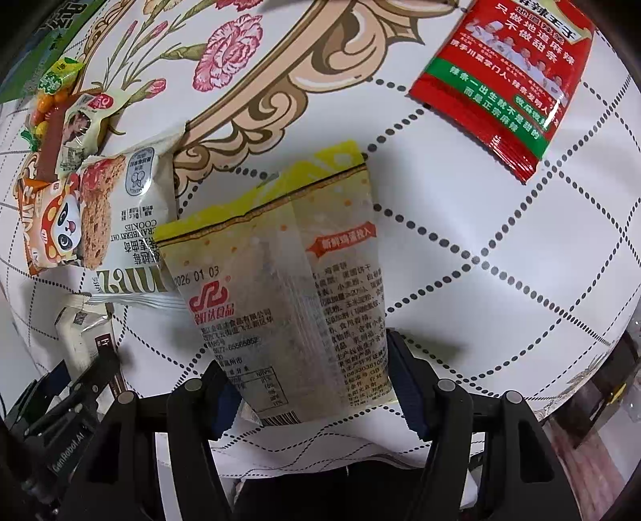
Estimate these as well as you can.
> What is the distance between the camera and the surface at (x=424, y=245)?
8.9 cm
> Along the viewing direction, how far away is the surface at (x=291, y=300)?
7.3 cm
> Please tell me the depth of the surface at (x=396, y=114) as seen from the camera.
7.5 cm
> Please report the distance between the lens and the surface at (x=500, y=239).
8.1 cm
> The surface at (x=418, y=375) is less than 4 cm from camera, true?
No
> Estimate how far from the lens the surface at (x=502, y=176) is.
7.3 cm
> Is the separation between the surface at (x=357, y=100) and the camera under 19 cm?
Yes
